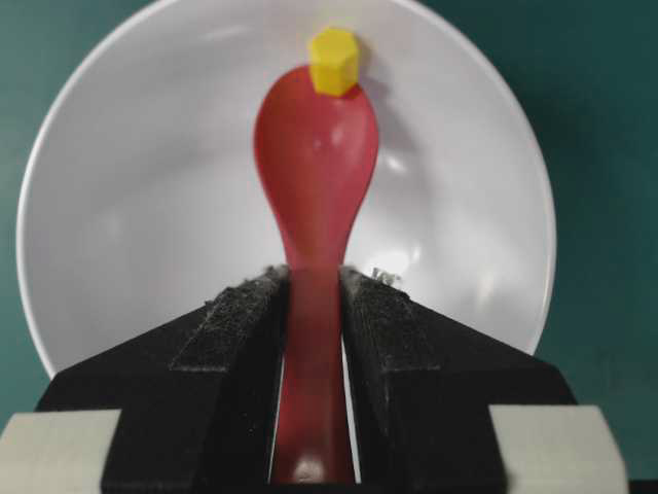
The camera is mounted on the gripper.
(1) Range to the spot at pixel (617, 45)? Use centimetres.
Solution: Approx. 25 centimetres
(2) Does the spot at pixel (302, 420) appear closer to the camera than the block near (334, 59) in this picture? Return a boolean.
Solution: True
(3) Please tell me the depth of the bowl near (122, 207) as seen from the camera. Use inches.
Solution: Approx. 8 inches
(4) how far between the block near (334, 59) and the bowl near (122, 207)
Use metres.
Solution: Approx. 0.08 metres
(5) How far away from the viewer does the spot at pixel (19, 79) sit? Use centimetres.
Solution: Approx. 26 centimetres
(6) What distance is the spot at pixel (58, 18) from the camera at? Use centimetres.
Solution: Approx. 26 centimetres
